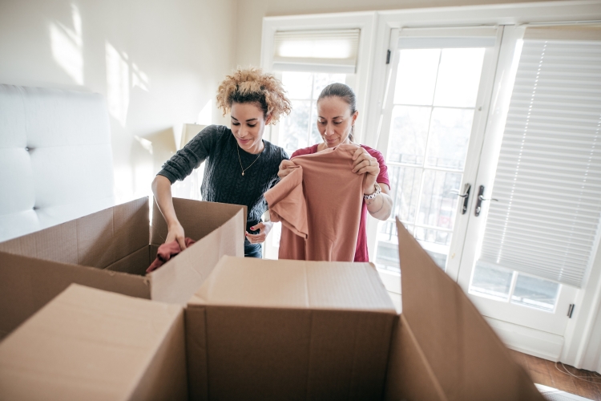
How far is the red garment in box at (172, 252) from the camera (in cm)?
62.5
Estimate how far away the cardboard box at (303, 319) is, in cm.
46.9
